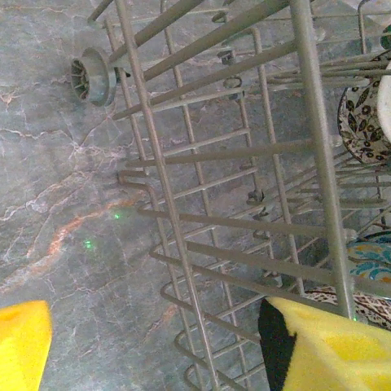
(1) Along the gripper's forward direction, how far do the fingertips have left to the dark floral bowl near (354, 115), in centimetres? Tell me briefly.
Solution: Something like 26.4 cm.
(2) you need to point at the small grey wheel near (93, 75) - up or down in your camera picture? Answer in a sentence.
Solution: I'd say up.
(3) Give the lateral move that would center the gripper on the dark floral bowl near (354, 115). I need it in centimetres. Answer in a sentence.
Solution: I'd say 20.6 cm right.
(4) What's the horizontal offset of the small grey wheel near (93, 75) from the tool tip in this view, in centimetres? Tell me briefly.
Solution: Just about 3.6 cm left.
